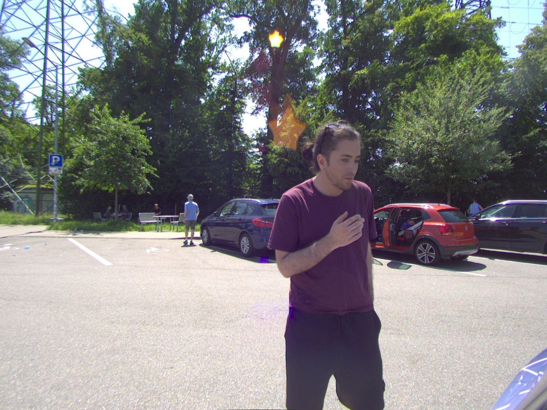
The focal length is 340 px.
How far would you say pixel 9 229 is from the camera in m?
16.0

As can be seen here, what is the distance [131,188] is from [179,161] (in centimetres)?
826

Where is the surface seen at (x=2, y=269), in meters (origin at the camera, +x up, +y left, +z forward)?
(-1.32, 5.81, 7.07)

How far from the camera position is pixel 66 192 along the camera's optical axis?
2921cm

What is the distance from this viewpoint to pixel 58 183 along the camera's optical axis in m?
29.2

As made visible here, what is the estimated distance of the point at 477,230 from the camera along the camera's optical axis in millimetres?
8599

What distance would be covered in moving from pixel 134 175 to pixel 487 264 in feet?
51.8

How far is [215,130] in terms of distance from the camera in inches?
1078

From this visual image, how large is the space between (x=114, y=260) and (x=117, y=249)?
196 cm

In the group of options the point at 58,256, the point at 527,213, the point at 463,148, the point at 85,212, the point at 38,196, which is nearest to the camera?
the point at 58,256

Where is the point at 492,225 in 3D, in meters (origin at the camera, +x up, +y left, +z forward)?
(-0.56, -6.14, 9.78)

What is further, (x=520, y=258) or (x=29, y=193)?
(x=29, y=193)

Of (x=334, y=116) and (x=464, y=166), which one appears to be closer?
(x=334, y=116)

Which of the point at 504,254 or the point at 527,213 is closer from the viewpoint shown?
the point at 527,213

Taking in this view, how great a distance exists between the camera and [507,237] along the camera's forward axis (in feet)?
31.8

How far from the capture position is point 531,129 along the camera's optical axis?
21803 millimetres

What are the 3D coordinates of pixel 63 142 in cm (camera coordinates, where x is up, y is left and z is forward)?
(849, 2980, 4685)

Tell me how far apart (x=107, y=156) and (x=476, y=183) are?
21295 millimetres

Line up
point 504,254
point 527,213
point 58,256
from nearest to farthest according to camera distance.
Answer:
point 58,256
point 527,213
point 504,254

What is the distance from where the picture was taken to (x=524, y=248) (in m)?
9.31

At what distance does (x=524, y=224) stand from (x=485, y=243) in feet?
3.59

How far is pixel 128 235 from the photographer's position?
1386 cm

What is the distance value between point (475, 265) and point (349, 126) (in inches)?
322
